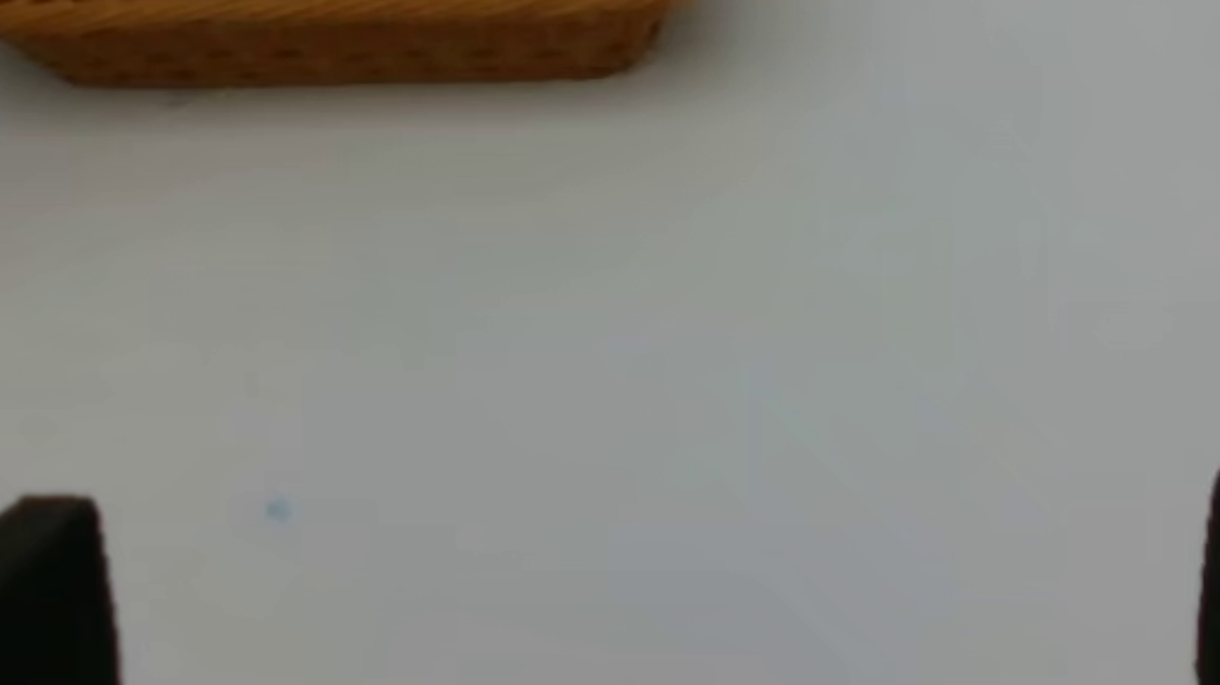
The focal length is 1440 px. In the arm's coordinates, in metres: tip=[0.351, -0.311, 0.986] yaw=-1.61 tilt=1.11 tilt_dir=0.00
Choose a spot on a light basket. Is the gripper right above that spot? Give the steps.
Light basket: pixel (322, 37)
Spot straight below the gripper: below the picture
Gap right in the picture ≈ -0.128 m
Gap up in the picture ≈ 0.333 m
Picture right, in the arm's axes = (cos(yaw), sin(yaw)) = (cos(-1.61), sin(-1.61)) = (-0.039, -0.999)
Picture up, in the arm's axes = (-sin(yaw), cos(yaw)) = (0.999, -0.039)
Move = gap right × picture right + gap up × picture up = -0.128 × (-0.039, -0.999) + 0.333 × (0.999, -0.039) = (0.338, 0.115) m
Goal = tip + move = (0.351, -0.311) + (0.338, 0.115) = (0.689, -0.196) m
Length of the move = √(0.338² + 0.115²) = 0.357 m
Lined up (within 0.02 m)? 0.357 ≥ 0.02, so no
